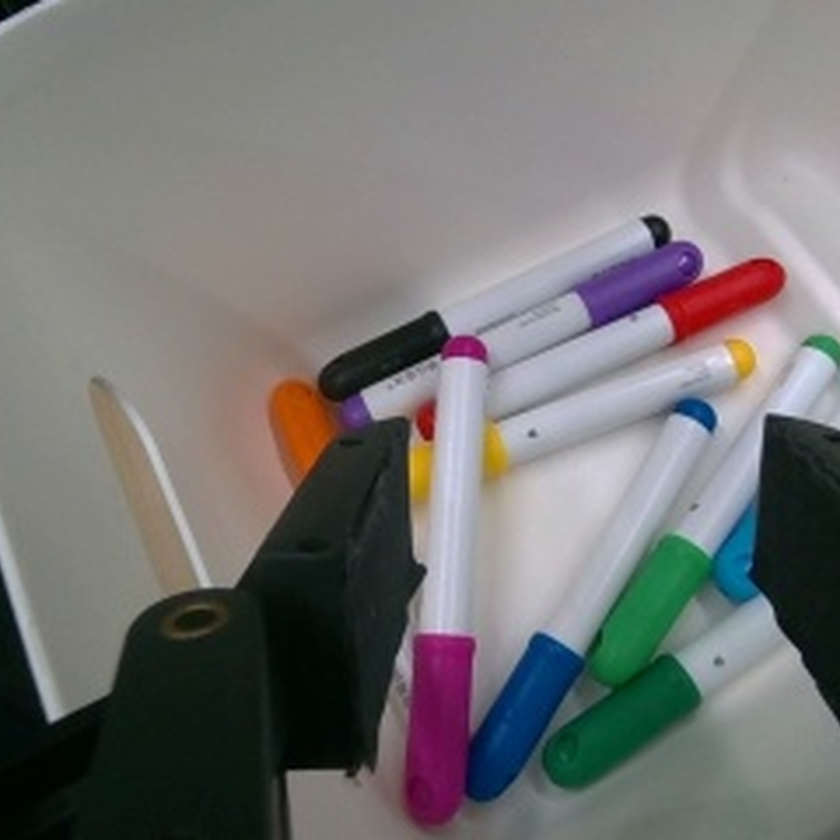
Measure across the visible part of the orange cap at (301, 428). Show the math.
True size ≈ 1.8 cm
Endpoints: (274, 436), (331, 420)
Size in the image = √((331 − 274)² + (436 − 420)²) = 59 px
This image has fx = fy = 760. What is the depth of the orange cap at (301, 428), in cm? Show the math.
Distance from the camera = focal length × true size / size in the image = 760 × 1.8 / 59 = 23.2 cm
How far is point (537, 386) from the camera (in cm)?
24.7
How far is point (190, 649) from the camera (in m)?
0.063
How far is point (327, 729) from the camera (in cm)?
7.3
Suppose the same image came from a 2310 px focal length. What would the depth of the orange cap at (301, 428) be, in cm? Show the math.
Distance from the camera = focal length × true size / size in the image = 2310 × 1.8 / 59 = 70.5 cm
